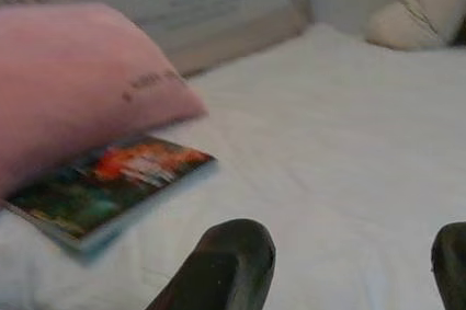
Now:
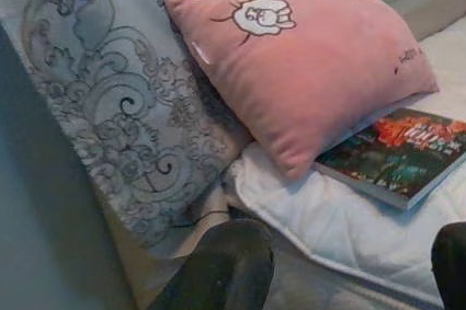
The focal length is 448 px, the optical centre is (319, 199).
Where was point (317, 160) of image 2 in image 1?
[8, 199]
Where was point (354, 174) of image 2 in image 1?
[36, 214]
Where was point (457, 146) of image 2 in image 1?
[172, 177]
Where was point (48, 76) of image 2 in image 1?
out of view
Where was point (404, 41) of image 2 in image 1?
[141, 66]
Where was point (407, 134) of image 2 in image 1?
[128, 165]
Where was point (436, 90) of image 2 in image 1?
[203, 114]
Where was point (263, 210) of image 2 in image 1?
out of view
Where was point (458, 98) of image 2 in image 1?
[222, 122]
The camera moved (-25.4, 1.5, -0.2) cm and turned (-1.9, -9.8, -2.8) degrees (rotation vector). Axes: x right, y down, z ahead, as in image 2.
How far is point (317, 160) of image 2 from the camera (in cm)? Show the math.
Match in image 1: (8, 199)
Lens distortion: small
Without the rotation = (8, 199) rotated by (1.9, 9.8, 2.8) degrees = (111, 173)
Shift in x = 111 − 317 = -206 px
Pixels from centre = 111 − 319 = -208 px
Depth = (focal length × move right − pixels from centre × move ahead) ÷ shift = (448 × (-25.4) − (-208) × (-0.2)) ÷ (-206) = (-11379.2 − 41.6) ÷ (-206) = -11420.8 ÷ (-206) = 55.4 cm
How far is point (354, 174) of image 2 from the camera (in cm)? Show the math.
Match in image 1: (36, 214)
Lens distortion: small
Without the rotation = (36, 214) rotated by (1.9, 9.8, 2.8) degrees = (134, 188)
Shift in x = 134 − 354 = -220 px
Pixels from centre = 134 − 319 = -185 px
Depth = (focal length × move right − pixels from centre × move ahead) ÷ shift = (448 × (-25.4) − (-185) × (-0.2)) ÷ (-220) = (-11379.2 − 37) ÷ (-220) = -11416.2 ÷ (-220) = 51.9 cm
